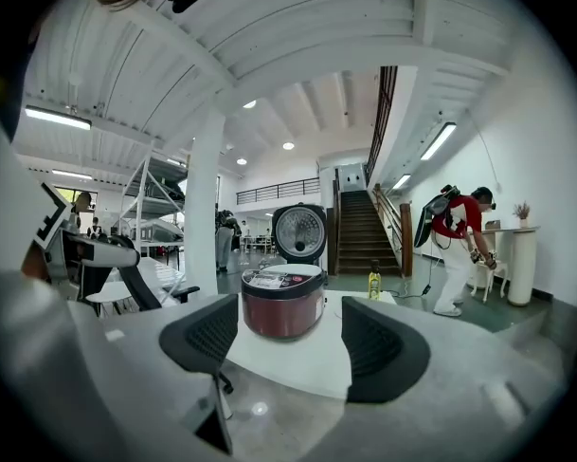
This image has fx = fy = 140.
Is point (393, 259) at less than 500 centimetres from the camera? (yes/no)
Yes
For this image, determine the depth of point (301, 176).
Looks like 637.5 centimetres.
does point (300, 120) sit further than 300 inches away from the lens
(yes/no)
No
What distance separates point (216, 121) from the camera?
The depth is 134.3 centimetres.
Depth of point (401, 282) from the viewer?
Roughly 186.6 centimetres from the viewpoint.
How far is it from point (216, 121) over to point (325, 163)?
Somewhere around 554.1 centimetres.
